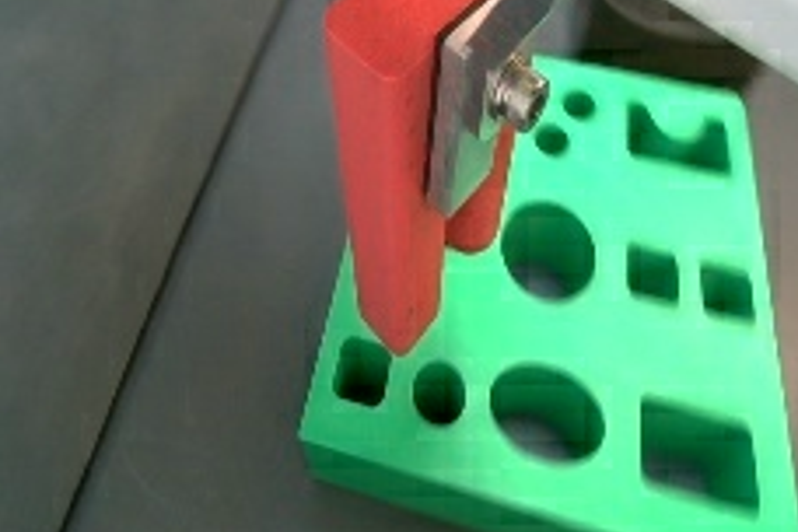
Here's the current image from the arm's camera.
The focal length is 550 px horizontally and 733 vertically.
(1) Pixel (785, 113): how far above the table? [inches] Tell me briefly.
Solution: It's 0.0 inches up.
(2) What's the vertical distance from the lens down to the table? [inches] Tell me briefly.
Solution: The camera is at 12.2 inches.
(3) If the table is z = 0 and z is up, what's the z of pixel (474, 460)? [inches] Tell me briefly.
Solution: Its height is 2.0 inches.
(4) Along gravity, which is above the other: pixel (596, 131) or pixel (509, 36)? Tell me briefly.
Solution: Pixel (509, 36) is higher.
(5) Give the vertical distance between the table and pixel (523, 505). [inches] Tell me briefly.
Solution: It's 1.9 inches up.
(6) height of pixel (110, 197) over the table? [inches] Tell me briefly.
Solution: Its height is 1.7 inches.
